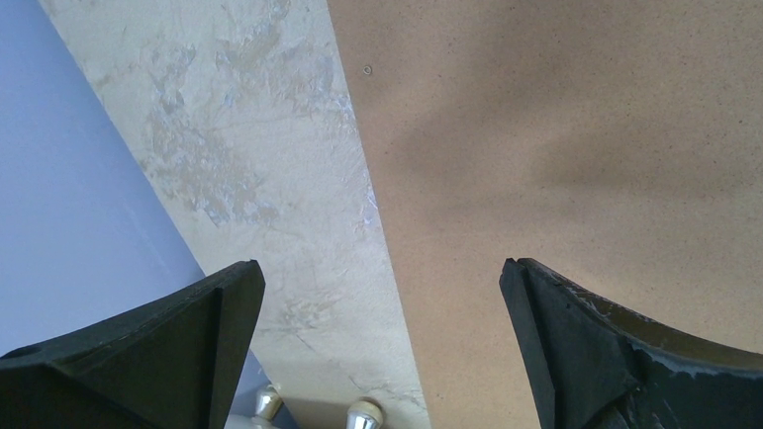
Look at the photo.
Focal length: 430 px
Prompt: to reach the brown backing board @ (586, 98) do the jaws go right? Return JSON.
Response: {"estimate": true}

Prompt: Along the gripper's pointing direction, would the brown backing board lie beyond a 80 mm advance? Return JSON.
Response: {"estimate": false}

